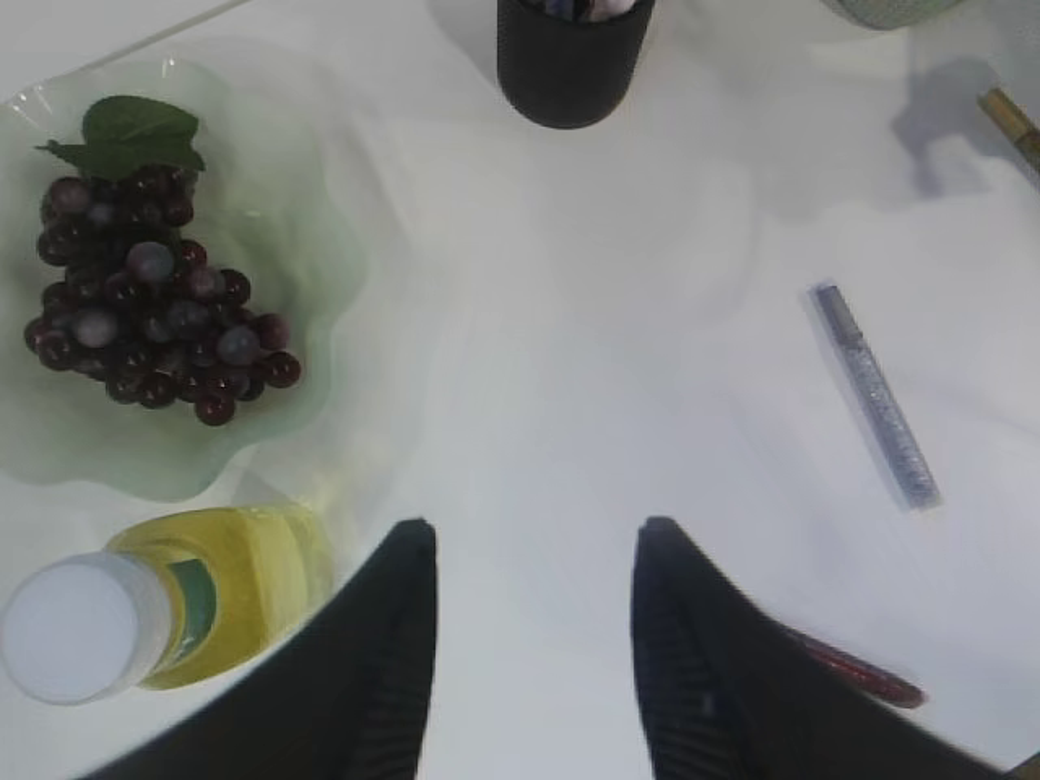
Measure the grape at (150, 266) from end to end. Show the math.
Physical size ≈ 1.8 cm
Opposite edges: (150, 242), (150, 283)
Apparent size = 283 - 242 = 41 px
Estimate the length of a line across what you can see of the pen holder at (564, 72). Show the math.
Physical size ≈ 7.6 cm
Opposite edges: (498, 64), (634, 64)
Apparent size = 634 - 498 = 136 px
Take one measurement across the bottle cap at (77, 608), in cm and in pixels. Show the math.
Physical size ≈ 3.8 cm
Opposite edges: (62, 562), (106, 694)
Apparent size = √((106 - 62)² + (694 - 562)²) = 139 px
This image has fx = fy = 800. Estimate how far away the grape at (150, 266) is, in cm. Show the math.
Distance = focal length × physical size / apparent size = 800 × 1.8 / 41 = 35.1 cm
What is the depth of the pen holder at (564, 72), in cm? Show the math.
Distance = focal length × physical size / apparent size = 800 × 7.6 / 136 = 44.7 cm
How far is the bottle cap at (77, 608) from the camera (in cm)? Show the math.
Distance = focal length × physical size / apparent size = 800 × 3.8 / 139 = 21.9 cm
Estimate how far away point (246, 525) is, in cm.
30.8
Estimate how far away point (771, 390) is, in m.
0.45
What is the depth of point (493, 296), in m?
0.45
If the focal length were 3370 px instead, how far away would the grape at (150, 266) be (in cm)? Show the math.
Distance = focal length × physical size / apparent size = 3370 × 1.8 / 41 = 148.0 cm
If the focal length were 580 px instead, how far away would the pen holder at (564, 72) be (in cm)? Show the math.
Distance = focal length × physical size / apparent size = 580 × 7.6 / 136 = 32.4 cm
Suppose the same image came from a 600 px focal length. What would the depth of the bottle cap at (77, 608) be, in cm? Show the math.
Distance = focal length × physical size / apparent size = 600 × 3.8 / 139 = 16.4 cm
